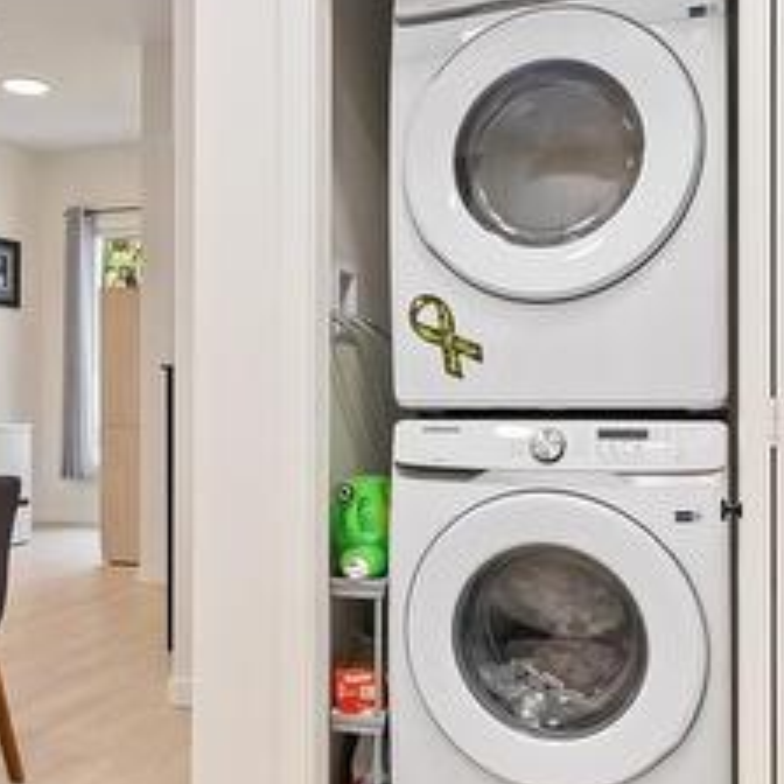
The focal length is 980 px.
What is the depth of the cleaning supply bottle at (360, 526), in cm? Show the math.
Edge pixels: (360, 473), (360, 579)
Actual span ≈ 22.1 cm
Span in pixels = 579 − 473 = 106 px
Distance = focal length × actual span ÷ span in pixels = 980 × 22.1 ÷ 106 = 204.3 cm
